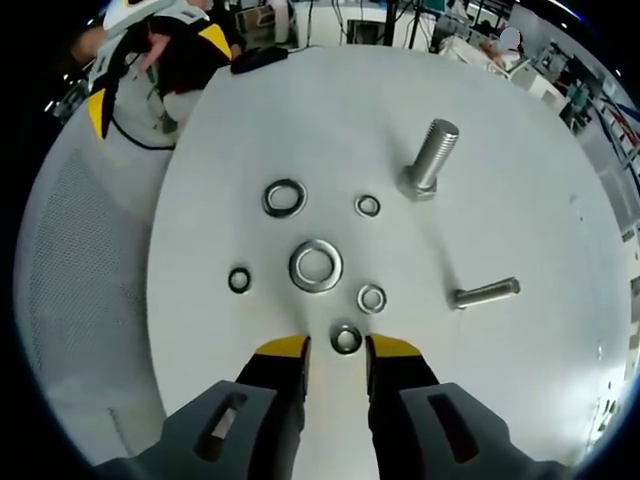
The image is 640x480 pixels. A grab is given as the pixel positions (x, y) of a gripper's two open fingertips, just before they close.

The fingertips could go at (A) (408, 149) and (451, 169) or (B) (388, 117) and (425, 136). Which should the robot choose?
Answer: A

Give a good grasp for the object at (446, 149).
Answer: [[410, 146], [450, 170]]

